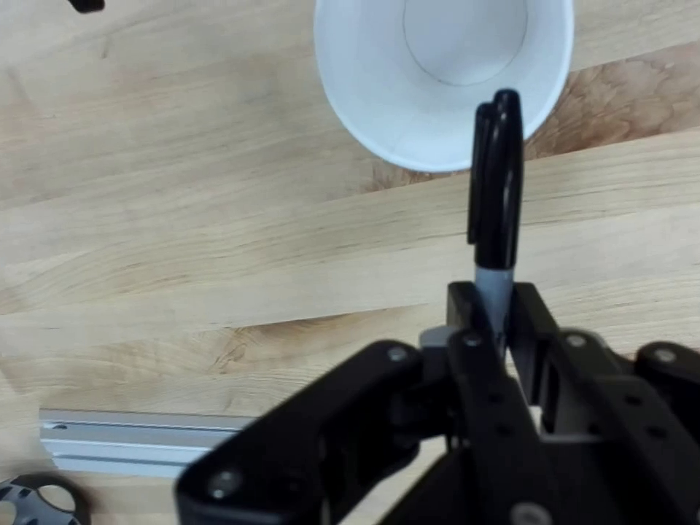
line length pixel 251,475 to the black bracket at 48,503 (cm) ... 61.0
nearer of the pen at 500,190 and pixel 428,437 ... pixel 428,437
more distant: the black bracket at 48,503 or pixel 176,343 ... black bracket at 48,503
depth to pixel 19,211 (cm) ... 41.7
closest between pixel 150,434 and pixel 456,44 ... pixel 456,44
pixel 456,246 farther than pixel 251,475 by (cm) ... 24.5
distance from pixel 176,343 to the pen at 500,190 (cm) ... 35.7
